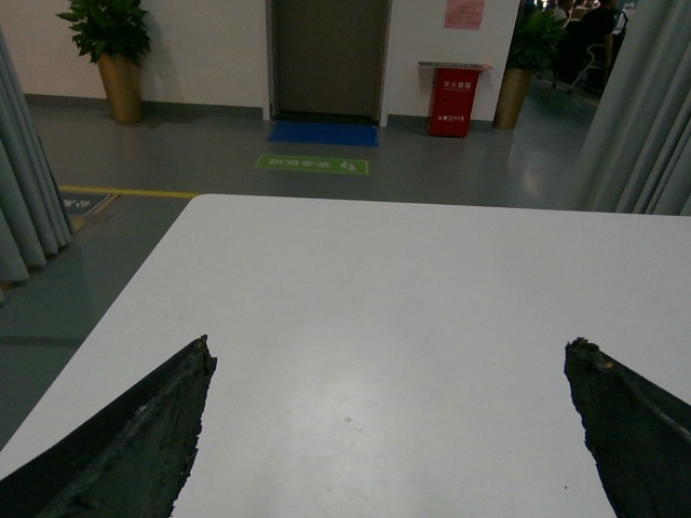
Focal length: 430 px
> What's farther from the viewpoint: the spot at pixel (193, 256) or the spot at pixel (193, 412)?
The spot at pixel (193, 256)
> how far away is the spot at pixel (578, 399) from the camera in this shot
Answer in cm. A rough figure will do.
10cm
> How far is the spot at pixel (608, 458) from where the picture was taken? Answer in cm. A rough figure will do.
8cm
> Does the spot at pixel (537, 318) appear closer to the camera than the spot at pixel (483, 426) in this picture?
No
> Does the spot at pixel (216, 399) fall at a range of less than 70cm from the camera?
Yes
